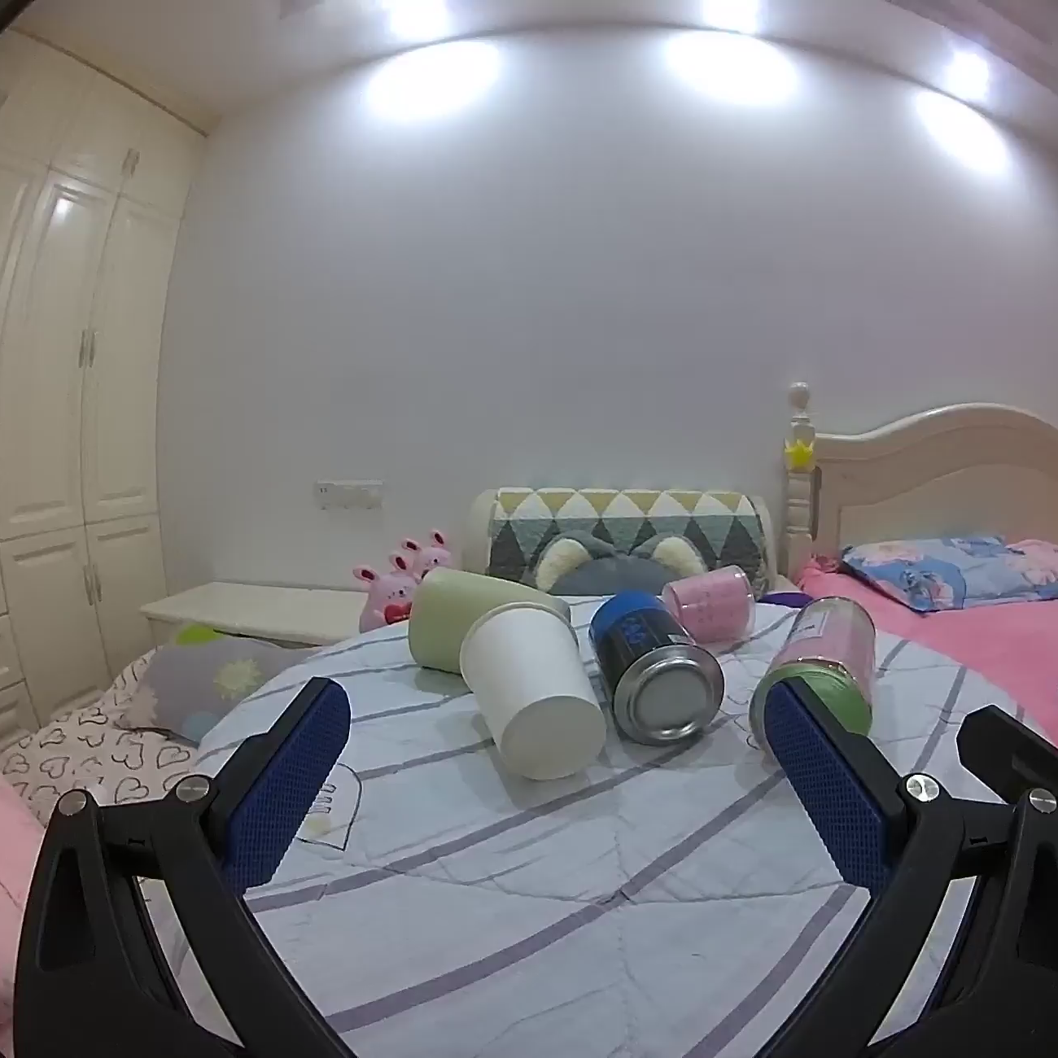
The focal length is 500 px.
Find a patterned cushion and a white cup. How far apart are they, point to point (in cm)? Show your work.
Patterned cushion: pixel (720, 523), depth ≈ 115.4 cm
White cup: pixel (522, 666), depth ≈ 24.3 cm
Offset across the image ≈ 42.1 cm
Depth offset = 115.4 - 24.3 = 91.1 cm
Total distance = √(offset across the image² + depth offset²) = √(42.1² + 91.1²) = 100.4 cm
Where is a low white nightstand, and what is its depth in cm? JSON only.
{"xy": [281, 615], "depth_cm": 124.1}
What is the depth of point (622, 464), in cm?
132.2
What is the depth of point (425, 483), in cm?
139.4
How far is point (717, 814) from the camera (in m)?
0.196
